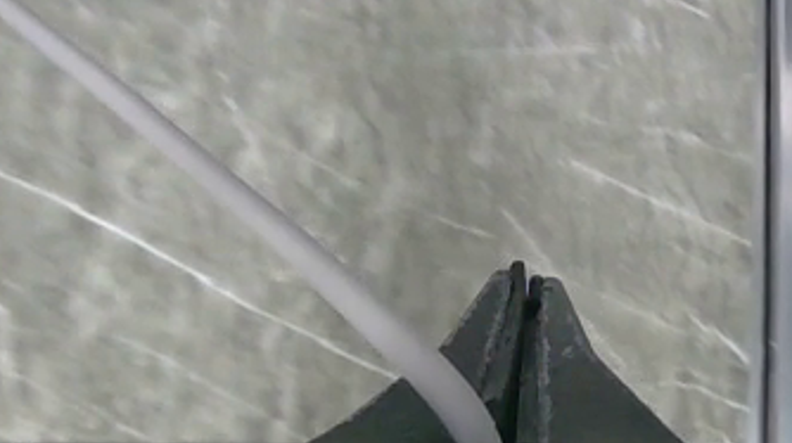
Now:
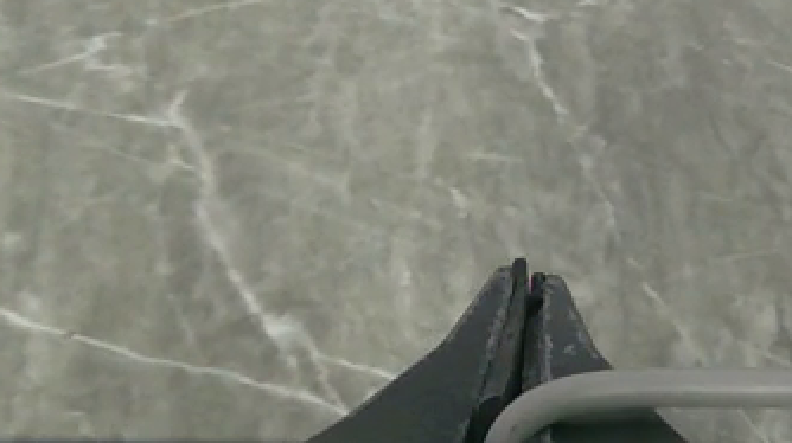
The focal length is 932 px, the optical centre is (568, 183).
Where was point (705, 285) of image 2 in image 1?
[280, 98]
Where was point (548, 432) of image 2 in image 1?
on the gripper
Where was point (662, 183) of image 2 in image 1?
[266, 0]
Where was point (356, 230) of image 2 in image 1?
out of view
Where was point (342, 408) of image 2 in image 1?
out of view
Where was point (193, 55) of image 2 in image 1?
out of view
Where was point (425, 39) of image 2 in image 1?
out of view
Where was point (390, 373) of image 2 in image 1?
out of view
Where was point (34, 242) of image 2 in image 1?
out of view
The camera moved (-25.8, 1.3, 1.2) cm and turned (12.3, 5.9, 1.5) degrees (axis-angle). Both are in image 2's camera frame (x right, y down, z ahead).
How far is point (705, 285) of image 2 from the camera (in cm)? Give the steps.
In image 1: (280, 98)
Lens distortion: small
Corrected for the turn = (280, 98) rotated by (-12.3, -5.9, -1.5) degrees = (170, 309)
Disparity in x = 170 - 705 = -535 px
Pixels from centre = 170 - 568 = -398 px
Depth = (focal length * move right - pixels from centre * move ahead) / disparity = (932 * (-25.8) - (-398) * 1.2) / (-535) = (-24045.6 - (-477.6)) / (-535) = -23568 / (-535) = 44.1 cm
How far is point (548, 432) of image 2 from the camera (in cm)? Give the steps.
In image 1: it moves with the camera, so can't triangulate
Estimated depth ≈ 8.5 cm
